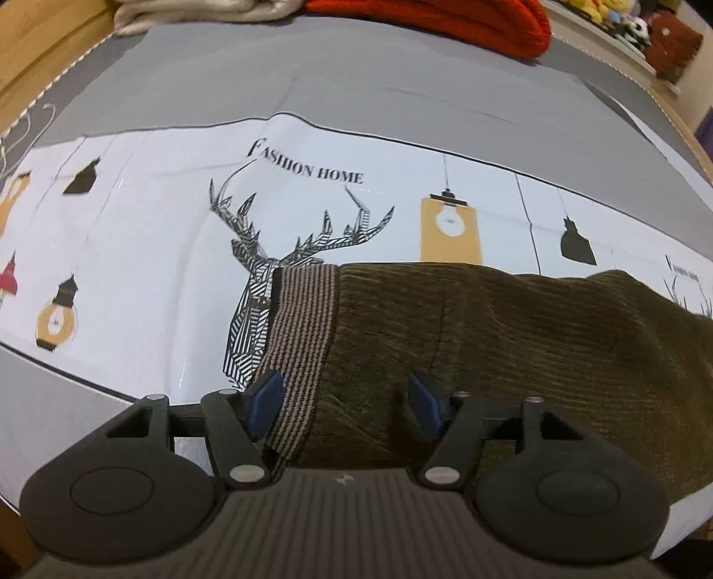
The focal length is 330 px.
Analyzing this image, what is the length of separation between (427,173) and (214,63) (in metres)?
0.406

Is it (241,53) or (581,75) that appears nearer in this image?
(241,53)

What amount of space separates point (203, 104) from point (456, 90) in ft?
1.207

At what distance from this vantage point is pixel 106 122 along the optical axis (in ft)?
1.119

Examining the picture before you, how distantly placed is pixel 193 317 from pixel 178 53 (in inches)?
21.98

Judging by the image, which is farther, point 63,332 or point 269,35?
point 269,35

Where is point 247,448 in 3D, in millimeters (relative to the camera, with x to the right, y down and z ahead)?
(-23, 35, 68)

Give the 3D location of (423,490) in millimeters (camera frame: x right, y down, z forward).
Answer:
(15, 38, 56)

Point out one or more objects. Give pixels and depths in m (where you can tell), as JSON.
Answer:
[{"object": "striped waistband", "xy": [303, 329]}, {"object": "bed", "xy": [133, 276], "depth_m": 0.245}, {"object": "pants", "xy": [512, 338]}]

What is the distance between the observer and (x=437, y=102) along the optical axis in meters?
0.392

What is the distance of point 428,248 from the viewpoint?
28.0 centimetres

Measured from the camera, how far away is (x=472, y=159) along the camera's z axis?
1.125 ft

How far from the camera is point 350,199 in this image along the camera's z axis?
296 millimetres

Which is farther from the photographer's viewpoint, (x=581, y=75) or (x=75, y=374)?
(x=581, y=75)

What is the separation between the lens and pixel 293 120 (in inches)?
12.97

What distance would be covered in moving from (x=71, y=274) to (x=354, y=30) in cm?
63.4

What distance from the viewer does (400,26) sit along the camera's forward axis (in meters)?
0.533

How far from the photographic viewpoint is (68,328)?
0.725ft
